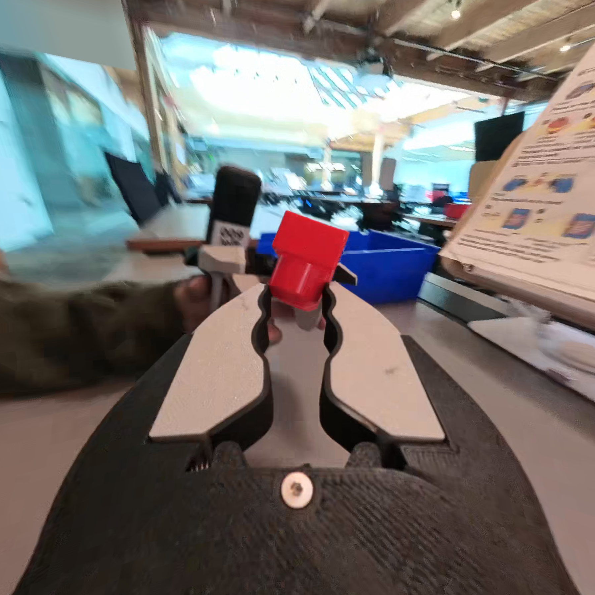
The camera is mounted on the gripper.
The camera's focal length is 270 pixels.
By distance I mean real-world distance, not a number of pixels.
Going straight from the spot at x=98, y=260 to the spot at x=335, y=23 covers 4.83 metres.
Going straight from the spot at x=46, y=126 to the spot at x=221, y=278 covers 6.00 metres.
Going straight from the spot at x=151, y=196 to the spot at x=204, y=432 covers 1.65 metres.
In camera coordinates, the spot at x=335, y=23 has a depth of 4.16 metres.
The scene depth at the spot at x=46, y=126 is 4.11 metres.
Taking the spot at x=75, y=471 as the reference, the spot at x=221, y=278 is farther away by 0.12 metres.
